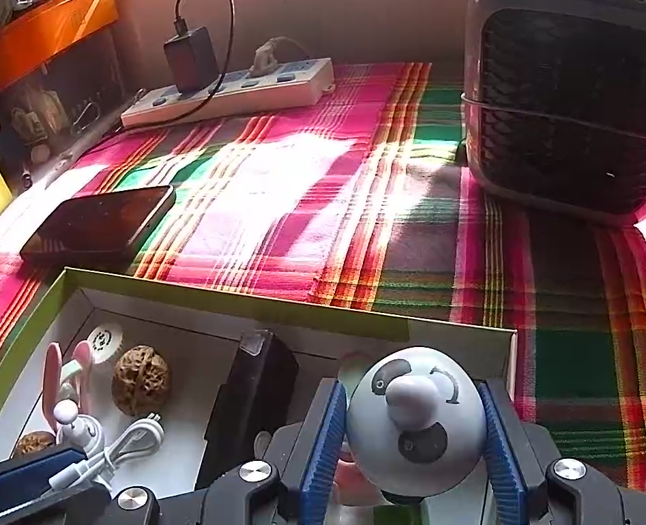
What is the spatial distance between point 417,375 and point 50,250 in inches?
12.38

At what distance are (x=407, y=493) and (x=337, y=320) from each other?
72 millimetres

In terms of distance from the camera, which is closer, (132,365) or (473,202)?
(132,365)

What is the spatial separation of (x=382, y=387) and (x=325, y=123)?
0.288 metres

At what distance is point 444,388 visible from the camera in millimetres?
102

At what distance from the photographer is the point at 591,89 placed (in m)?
0.150

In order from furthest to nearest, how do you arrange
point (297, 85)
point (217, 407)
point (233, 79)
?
point (233, 79), point (297, 85), point (217, 407)

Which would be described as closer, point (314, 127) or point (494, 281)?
point (494, 281)

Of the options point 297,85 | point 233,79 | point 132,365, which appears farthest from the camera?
point 233,79

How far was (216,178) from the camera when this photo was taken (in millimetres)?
315

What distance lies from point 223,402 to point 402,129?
252mm

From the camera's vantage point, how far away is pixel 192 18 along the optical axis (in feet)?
1.709

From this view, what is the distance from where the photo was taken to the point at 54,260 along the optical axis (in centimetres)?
29.0

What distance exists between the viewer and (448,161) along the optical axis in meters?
0.270

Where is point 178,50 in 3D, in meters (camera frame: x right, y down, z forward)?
(-0.168, -0.229, 0.401)

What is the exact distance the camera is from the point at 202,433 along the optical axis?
0.165 meters

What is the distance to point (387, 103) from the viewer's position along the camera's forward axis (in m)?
0.360

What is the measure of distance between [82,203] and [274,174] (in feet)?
0.617

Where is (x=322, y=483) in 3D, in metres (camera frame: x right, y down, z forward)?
(-0.002, 0.049, 0.085)

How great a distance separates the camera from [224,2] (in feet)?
1.613

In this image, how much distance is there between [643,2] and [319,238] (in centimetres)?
20.9

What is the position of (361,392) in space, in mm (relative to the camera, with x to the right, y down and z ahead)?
(10, 36, 114)

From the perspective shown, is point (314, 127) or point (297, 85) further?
point (297, 85)
